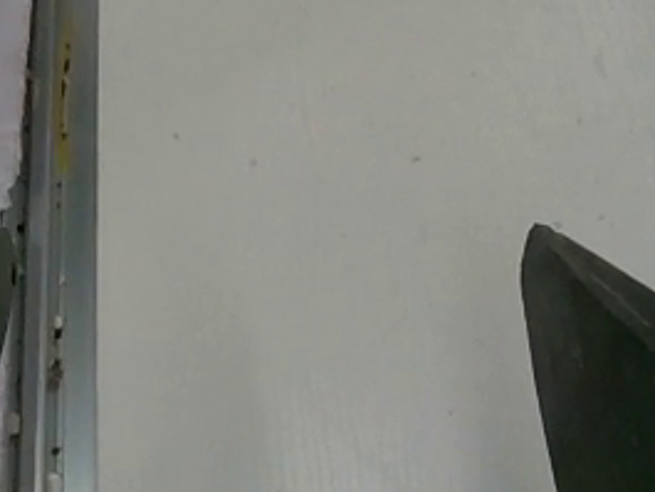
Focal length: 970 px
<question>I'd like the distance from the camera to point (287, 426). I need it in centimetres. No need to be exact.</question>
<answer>35 centimetres.</answer>
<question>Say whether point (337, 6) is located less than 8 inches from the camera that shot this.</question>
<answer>No</answer>
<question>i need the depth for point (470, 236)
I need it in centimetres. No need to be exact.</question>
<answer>That's 36 centimetres.</answer>
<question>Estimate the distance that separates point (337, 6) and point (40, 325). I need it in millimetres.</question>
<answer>Roughly 180 millimetres.</answer>
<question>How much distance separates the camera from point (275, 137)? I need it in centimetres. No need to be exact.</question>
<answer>39 centimetres, roughly.</answer>
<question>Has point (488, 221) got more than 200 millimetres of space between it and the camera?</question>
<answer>Yes</answer>
